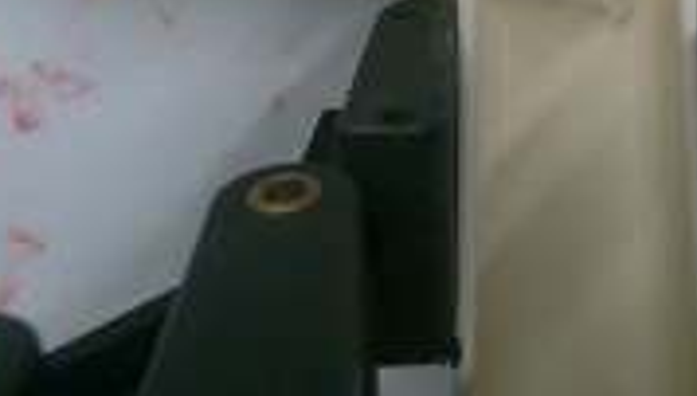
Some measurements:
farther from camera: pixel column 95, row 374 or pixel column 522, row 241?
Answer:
Pixel column 522, row 241.
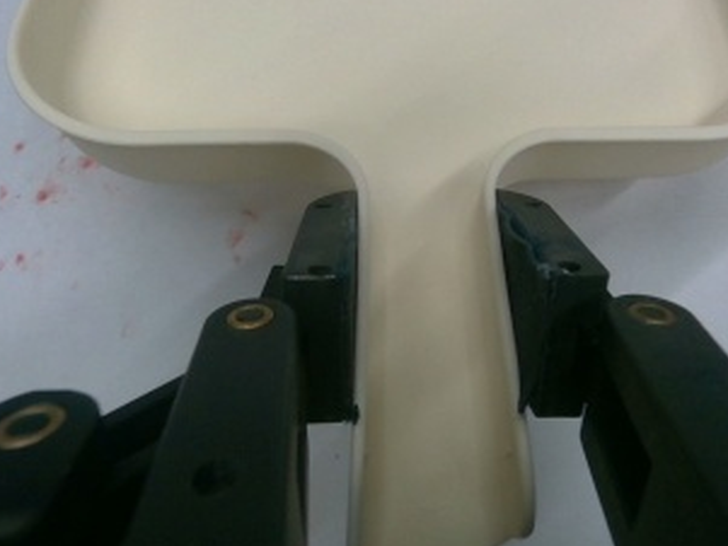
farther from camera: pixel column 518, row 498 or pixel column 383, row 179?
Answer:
Pixel column 383, row 179.
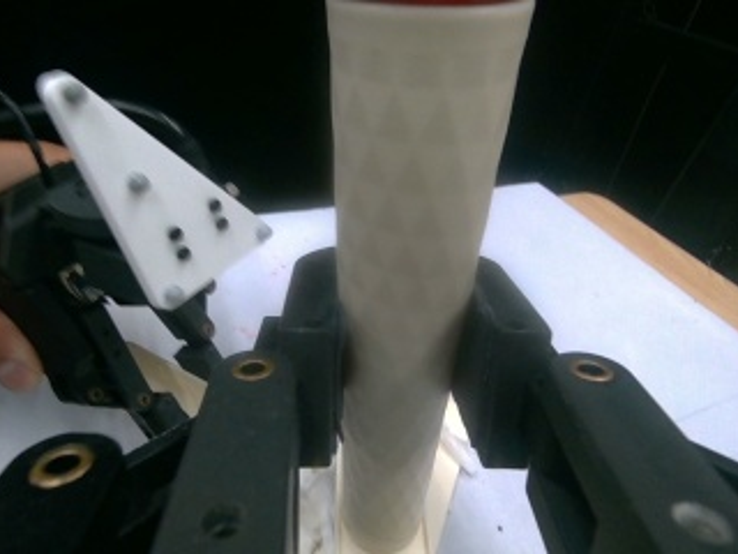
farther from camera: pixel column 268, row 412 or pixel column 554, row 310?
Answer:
Pixel column 554, row 310.
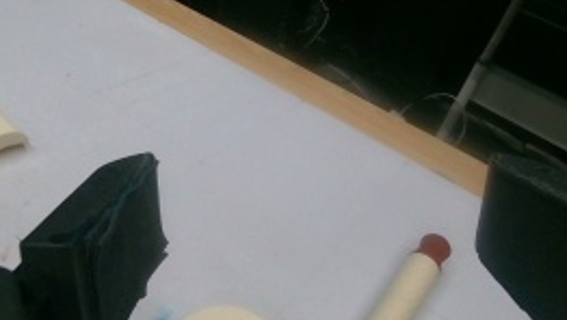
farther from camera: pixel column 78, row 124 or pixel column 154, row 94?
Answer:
Pixel column 154, row 94.
